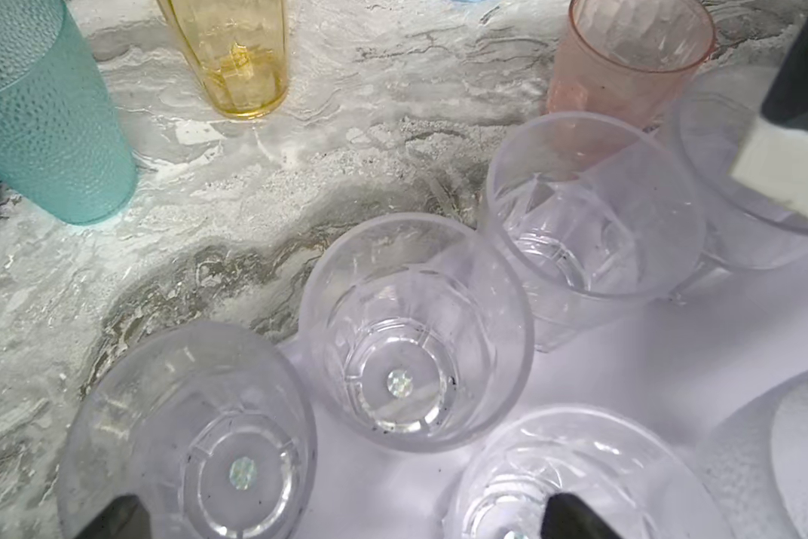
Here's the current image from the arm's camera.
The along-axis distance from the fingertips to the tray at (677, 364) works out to 14.1 cm.
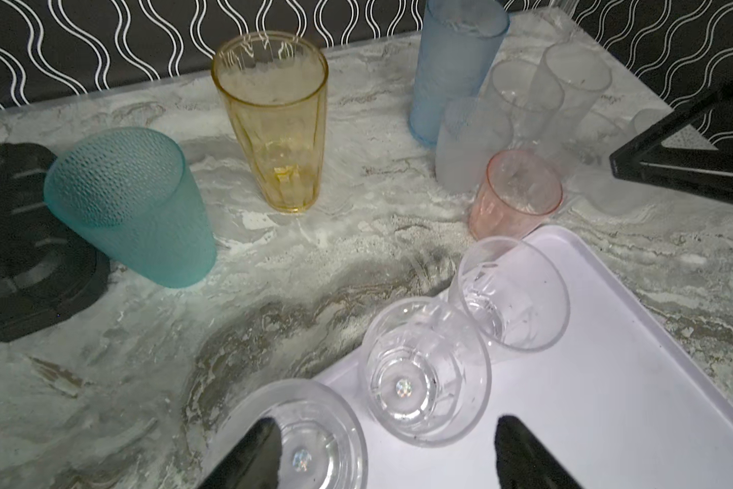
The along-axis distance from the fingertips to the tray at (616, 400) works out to 15.1 cm.
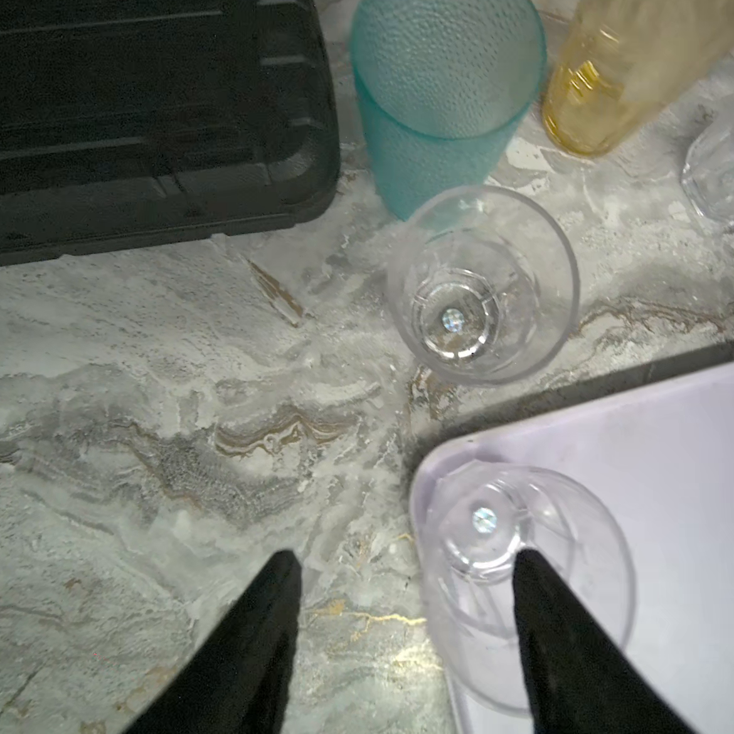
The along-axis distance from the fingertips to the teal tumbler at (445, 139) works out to 11.4 cm.
